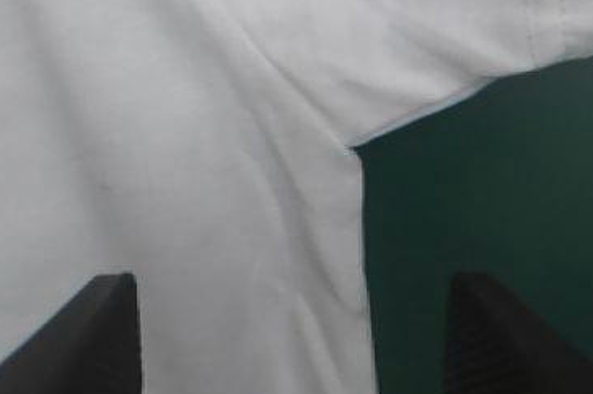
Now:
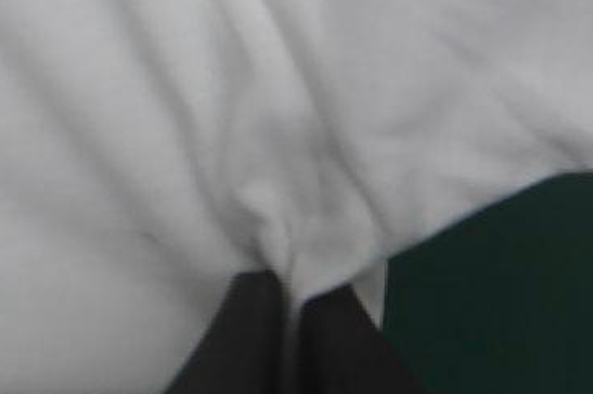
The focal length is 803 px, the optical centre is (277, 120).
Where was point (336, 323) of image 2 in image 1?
on the gripper
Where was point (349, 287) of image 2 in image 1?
on the gripper
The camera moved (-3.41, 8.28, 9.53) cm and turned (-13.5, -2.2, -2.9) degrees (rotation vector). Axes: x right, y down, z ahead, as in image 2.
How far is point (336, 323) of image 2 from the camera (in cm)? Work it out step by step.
Same point in image 1: it moves with the camera, so can't triangulate
Depth ≈ 10.0 cm
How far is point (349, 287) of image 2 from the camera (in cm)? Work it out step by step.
Same point in image 1: it moves with the camera, so can't triangulate
Depth ≈ 11.4 cm
